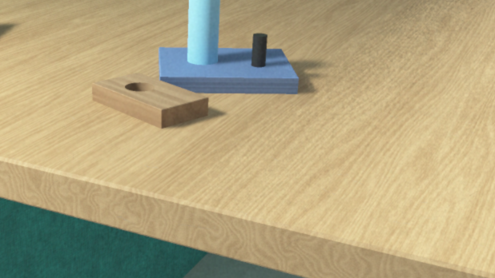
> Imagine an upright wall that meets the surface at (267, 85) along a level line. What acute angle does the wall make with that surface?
0 deg.
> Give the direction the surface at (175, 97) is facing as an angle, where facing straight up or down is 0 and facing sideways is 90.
0 deg.
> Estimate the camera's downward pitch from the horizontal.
21 deg.
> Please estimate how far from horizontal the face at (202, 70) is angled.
0 deg.
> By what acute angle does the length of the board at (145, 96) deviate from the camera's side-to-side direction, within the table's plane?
44 deg.
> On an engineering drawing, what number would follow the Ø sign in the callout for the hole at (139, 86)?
1in.
